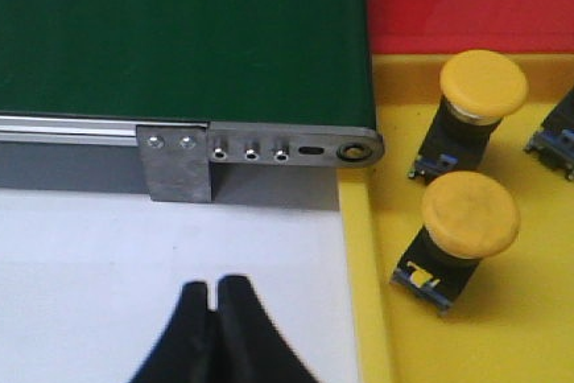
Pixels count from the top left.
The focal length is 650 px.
Set the gripper width for the yellow button at x=471, y=214: how wide is it?
A: 0.069 meters
B: 0.037 meters
C: 0.128 meters
D: 0.239 meters
Answer: B: 0.037 meters
Where along the depth axis is the yellow button at x=471, y=214, counting from the camera?
A: 0.119 meters
B: 0.262 meters
C: 0.025 meters
D: 0.055 meters
Answer: B: 0.262 meters
